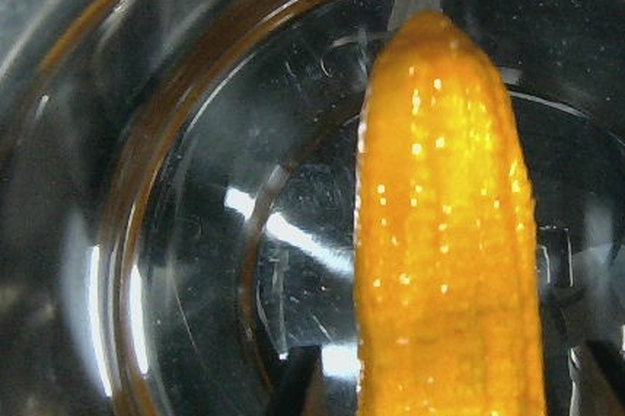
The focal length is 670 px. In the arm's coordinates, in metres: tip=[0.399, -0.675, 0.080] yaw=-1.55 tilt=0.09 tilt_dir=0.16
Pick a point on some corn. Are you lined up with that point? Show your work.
Corn: pixel (446, 296)
Where the gripper would land: (449, 377)
Offset right in the picture ≈ -0.001 m
Offset up in the picture ≈ 0.020 m
Picture right, in the arm's axes = (cos(yaw), sin(yaw)) = (cos(-1.55), sin(-1.55)) = (0.021, -1.000)
Picture up, in the arm's axes = (-sin(yaw), cos(yaw)) = (1.000, 0.021)
Move = offset right × picture right + offset up × picture up = -0.001 × (0.021, -1.000) + 0.020 × (1.000, 0.021) = (0.020, 0.001) m
New position = tip + move = (0.399, -0.675) + (0.020, 0.001) = (0.419, -0.674) m
Length of the move = √(0.020² + 0.001²) = 0.02002 m
Lined up (within 0.02 m)? 0.02002 ≥ 0.02, so no
